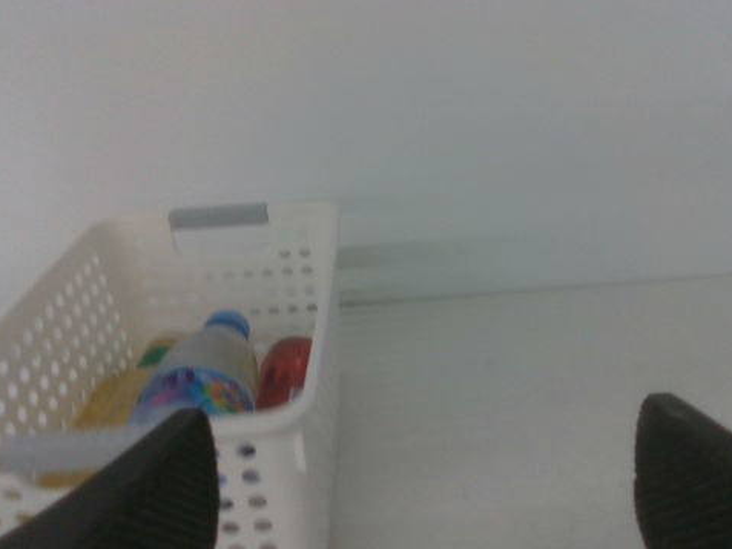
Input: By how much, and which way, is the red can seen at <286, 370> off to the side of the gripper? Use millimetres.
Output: Left 85 millimetres.
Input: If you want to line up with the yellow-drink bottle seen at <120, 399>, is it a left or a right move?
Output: Left.
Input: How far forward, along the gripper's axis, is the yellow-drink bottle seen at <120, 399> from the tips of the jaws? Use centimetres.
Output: 32.2 centimetres.
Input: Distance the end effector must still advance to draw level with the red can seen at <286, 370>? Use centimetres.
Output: 32.1 centimetres.
